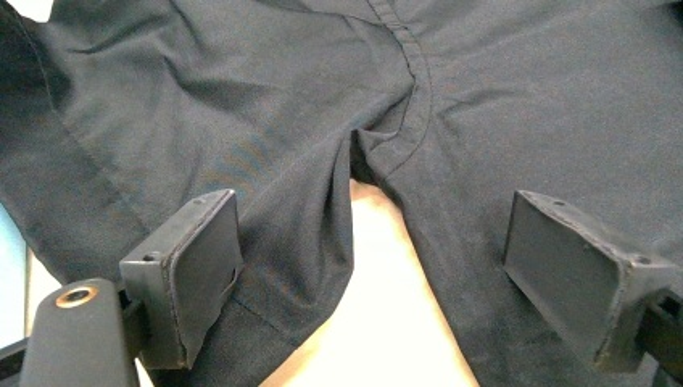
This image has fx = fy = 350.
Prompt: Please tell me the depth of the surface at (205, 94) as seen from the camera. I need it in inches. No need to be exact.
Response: approx. 7 in

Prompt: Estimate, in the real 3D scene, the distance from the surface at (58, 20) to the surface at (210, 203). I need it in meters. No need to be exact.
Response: approx. 0.17 m

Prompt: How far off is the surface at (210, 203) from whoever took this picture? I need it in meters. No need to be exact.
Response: approx. 0.09 m

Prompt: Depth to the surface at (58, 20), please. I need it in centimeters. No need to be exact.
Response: approx. 18 cm

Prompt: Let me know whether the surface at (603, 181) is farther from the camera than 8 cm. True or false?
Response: true

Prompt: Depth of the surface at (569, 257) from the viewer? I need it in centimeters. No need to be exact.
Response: approx. 7 cm

